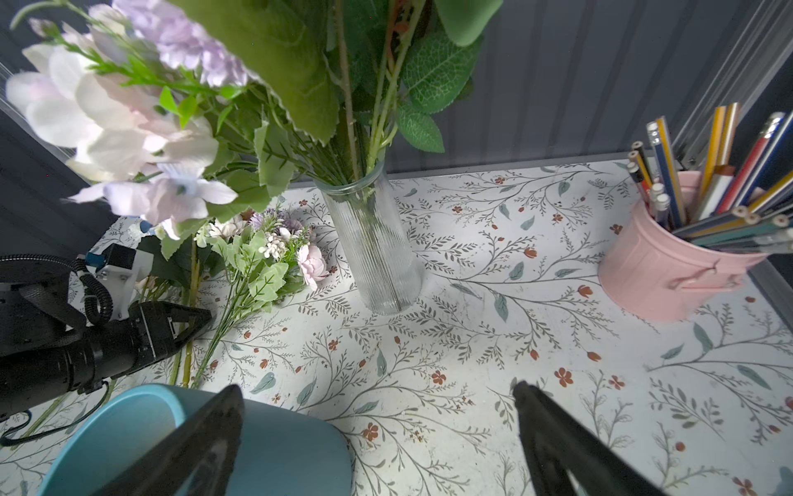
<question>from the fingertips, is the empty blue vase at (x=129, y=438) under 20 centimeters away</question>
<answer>Yes.</answer>
